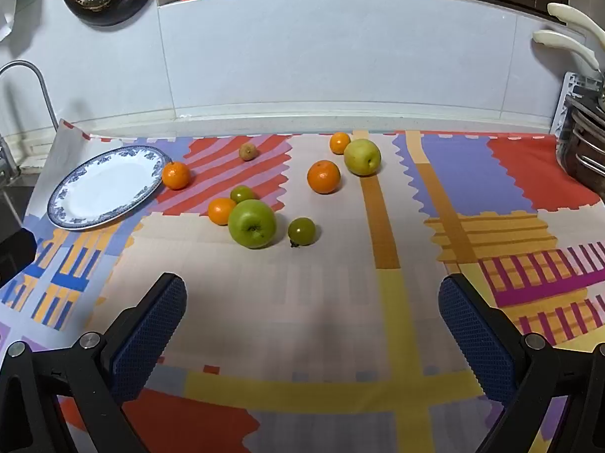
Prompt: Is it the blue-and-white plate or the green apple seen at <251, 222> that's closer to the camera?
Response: the green apple

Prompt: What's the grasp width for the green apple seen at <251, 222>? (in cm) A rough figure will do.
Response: 5 cm

